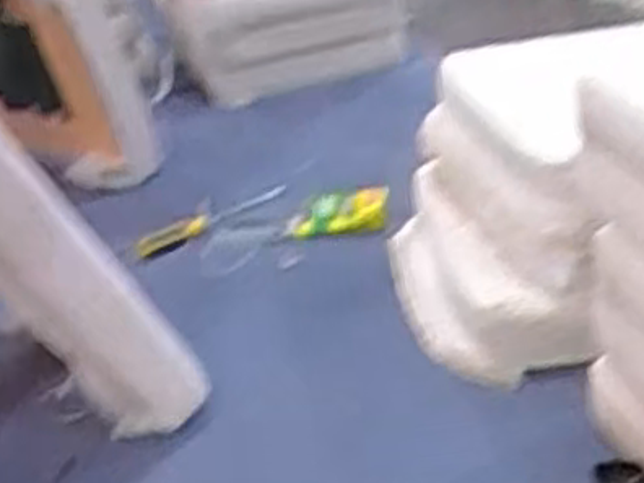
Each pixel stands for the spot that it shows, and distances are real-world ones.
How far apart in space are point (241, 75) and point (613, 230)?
1371mm

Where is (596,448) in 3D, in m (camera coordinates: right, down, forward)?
(0.282, 0.213, 1.111)

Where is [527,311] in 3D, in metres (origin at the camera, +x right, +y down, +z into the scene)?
(0.239, 0.082, 1.255)

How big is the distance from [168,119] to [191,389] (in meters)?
0.902

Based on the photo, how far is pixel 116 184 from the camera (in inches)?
74.31

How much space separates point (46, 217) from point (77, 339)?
0.167 meters

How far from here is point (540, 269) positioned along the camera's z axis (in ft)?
4.044

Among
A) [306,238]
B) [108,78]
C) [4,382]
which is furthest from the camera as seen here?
[108,78]

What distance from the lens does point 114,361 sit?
3.873ft

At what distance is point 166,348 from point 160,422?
108 mm

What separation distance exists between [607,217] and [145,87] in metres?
1.189

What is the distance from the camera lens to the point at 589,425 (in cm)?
115.8

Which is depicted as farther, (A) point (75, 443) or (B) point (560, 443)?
(A) point (75, 443)

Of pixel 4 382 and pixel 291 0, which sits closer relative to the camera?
pixel 4 382

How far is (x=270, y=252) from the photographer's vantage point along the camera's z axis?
1579 mm

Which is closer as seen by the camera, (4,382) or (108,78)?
(4,382)

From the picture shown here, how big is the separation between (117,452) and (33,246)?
36.1 centimetres

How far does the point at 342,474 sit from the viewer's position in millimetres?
1196

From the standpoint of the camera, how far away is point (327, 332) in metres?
1.465

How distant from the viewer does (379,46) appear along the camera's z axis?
2.143m

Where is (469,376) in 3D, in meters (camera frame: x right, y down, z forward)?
(0.181, 0.166, 1.323)

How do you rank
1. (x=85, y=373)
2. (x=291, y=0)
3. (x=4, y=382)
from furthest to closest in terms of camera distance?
(x=291, y=0) > (x=4, y=382) > (x=85, y=373)

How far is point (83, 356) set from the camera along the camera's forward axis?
1176mm
